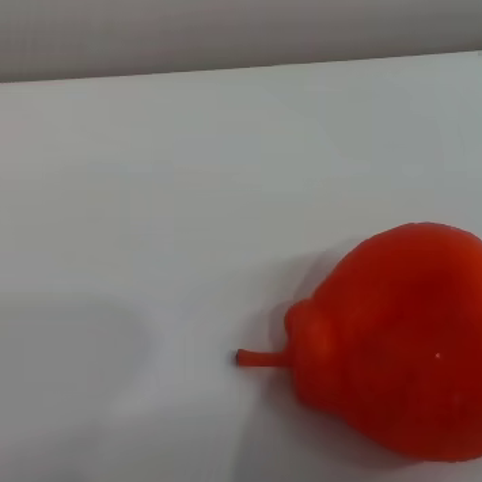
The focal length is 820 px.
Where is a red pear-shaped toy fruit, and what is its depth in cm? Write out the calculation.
Location: (410, 344)
Edges: (358, 430), (465, 231)
Size in the image = √((465 - 358)² + (430 - 231)²) = 226 px
True size ≈ 7.7 cm
Depth = focal length · true size / size in the image = 820 · 7.7 / 226 = 27.9 cm
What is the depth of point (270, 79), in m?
0.389
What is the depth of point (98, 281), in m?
0.305
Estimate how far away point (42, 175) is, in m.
0.321
